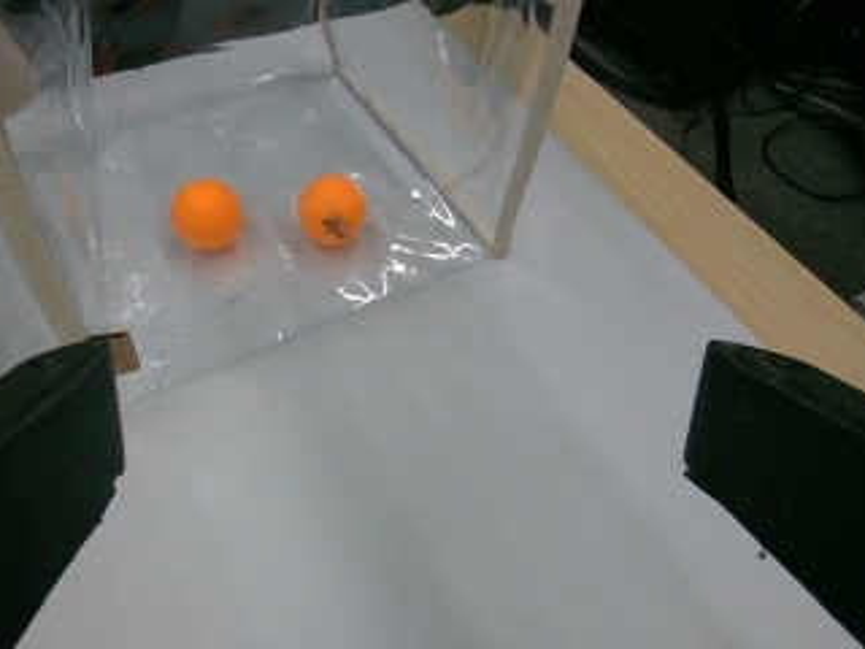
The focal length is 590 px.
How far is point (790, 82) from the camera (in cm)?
151.6
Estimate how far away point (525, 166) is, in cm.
30.5
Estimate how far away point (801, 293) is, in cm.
38.0
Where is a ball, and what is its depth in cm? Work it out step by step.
Pixel: (206, 212)
Opposite edges: (206, 179), (206, 252)
Apparent size = 252 - 179 = 73 px
True size ≈ 4.1 cm
Depth = focal length * true size / apparent size = 590 * 4.1 / 73 = 33.1 cm
